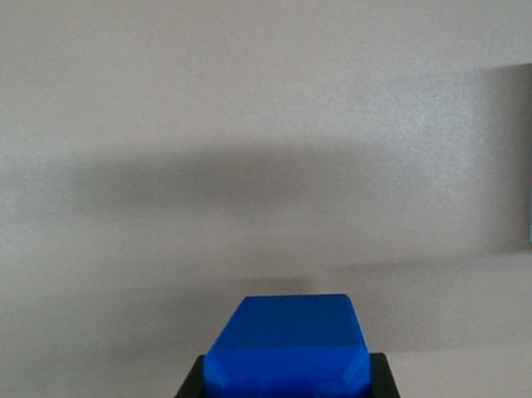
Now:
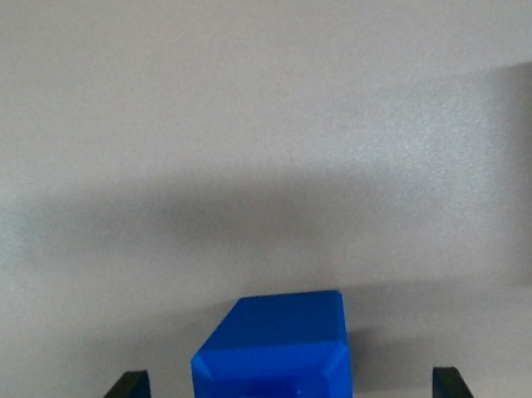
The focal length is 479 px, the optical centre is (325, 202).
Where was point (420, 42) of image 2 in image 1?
[420, 42]
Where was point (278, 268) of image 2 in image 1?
[289, 227]
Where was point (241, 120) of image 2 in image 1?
[264, 99]
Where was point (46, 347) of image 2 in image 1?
[90, 281]
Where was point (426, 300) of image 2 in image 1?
[410, 261]
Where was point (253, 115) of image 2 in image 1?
[274, 96]
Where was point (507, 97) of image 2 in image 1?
[492, 94]
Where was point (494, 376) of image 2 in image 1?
[462, 327]
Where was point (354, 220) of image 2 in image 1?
[354, 190]
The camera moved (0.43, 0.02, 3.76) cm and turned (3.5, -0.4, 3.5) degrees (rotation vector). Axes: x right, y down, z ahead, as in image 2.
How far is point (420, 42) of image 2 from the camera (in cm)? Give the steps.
In image 1: (420, 42)
Lens distortion: small
Corrected for the turn = (420, 42) rotated by (-3.5, 0.4, -3.5) degrees = (413, 68)
Parallax in y = 68 - 42 = 26 px
Pixels from centre = 68 - 202 = -134 px
Depth = (focal length * move down - pixels from centre * move ahead) / parallax = (479 * 0.02 - (-134) * 3.76) / 26 = (9.58 - (-503.84)) / 26 = 513.42 / 26 = 19.7 cm
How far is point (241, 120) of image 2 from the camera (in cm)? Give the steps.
In image 1: (264, 99)
Lens distortion: small
Corrected for the turn = (264, 99) rotated by (-3.5, 0.4, -3.5) degrees = (263, 133)
Parallax in x = 263 - 241 = 22 px
Pixels from centre = 263 - 325 = -62 px
Depth = (focal length * move right - pixels from centre * move ahead) / parallax = (479 * 0.43 - (-62) * 3.76) / 22 = (205.97 - (-233.12)) / 22 = 439.09 / 22 = 20.0 cm
